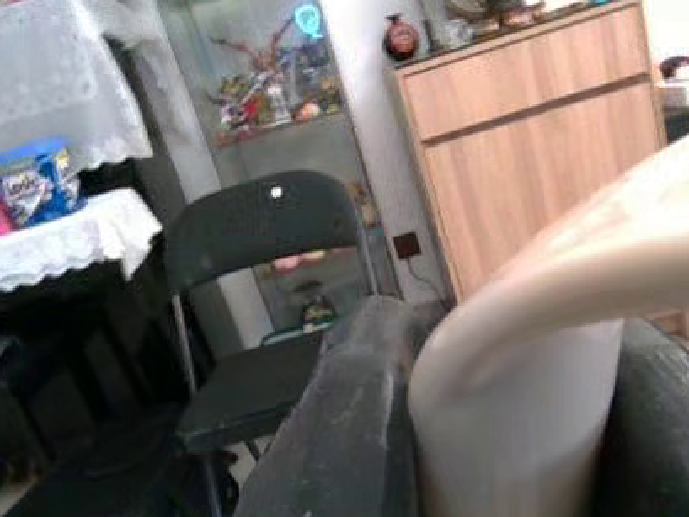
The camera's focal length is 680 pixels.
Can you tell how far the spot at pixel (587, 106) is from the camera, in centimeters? 148.2
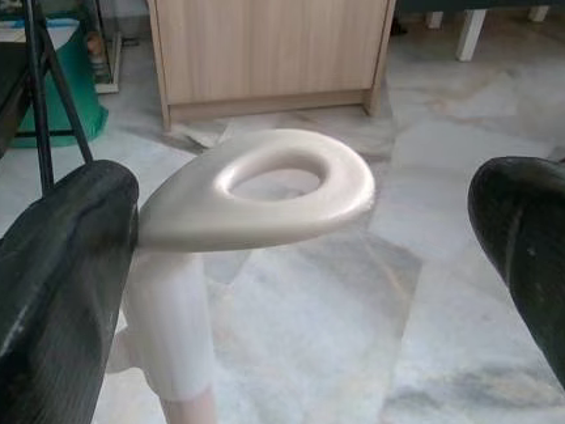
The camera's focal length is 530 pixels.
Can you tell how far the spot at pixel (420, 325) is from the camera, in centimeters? 95.2
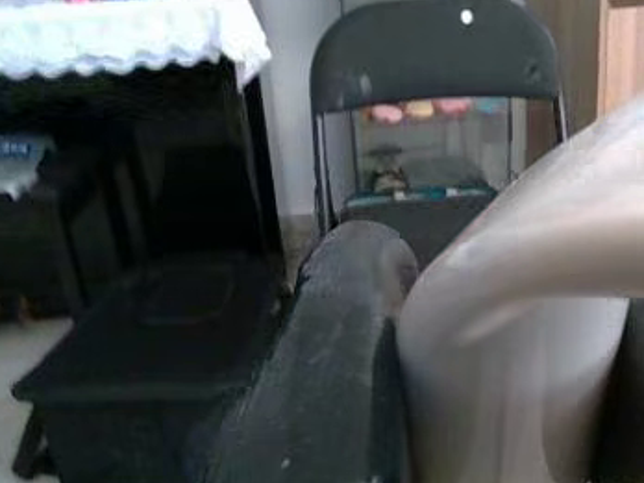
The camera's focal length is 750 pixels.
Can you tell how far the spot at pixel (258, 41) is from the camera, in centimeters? 129.9
